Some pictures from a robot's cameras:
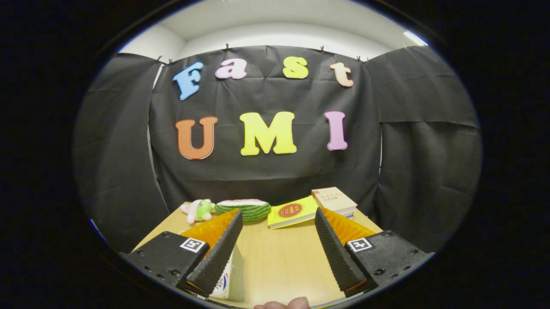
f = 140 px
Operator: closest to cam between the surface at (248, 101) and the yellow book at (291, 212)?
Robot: The yellow book at (291, 212)
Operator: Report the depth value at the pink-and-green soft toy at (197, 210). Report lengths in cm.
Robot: ~56.5 cm
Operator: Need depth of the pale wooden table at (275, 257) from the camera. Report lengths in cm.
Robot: ~38.9 cm
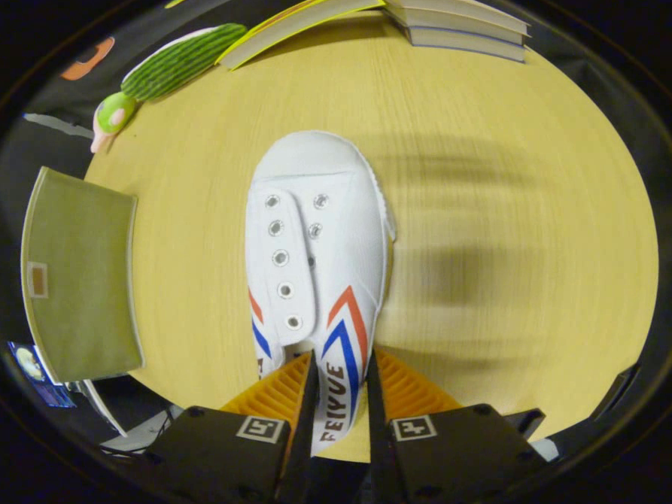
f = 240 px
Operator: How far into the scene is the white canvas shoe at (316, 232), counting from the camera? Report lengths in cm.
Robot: ~12.8 cm
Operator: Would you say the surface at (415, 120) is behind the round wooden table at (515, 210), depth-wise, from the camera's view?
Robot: Yes
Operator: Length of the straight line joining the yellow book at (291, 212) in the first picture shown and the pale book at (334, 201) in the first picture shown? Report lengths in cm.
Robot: ~23.2 cm
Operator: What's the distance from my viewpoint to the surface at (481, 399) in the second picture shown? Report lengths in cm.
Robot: ~11.2 cm
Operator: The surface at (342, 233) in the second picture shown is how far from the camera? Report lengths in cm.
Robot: ~12.3 cm
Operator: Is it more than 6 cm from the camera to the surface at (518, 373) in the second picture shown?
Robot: Yes
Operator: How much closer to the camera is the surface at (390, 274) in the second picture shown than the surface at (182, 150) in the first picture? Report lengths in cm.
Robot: 62.2 cm
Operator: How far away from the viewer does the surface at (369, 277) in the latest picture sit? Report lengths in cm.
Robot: ~12.3 cm
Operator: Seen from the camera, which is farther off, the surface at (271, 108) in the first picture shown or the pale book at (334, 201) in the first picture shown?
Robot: The surface at (271, 108) in the first picture shown
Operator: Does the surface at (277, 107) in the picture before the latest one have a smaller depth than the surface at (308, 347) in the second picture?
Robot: No
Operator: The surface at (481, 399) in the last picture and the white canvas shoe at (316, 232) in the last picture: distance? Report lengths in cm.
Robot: ~17.0 cm
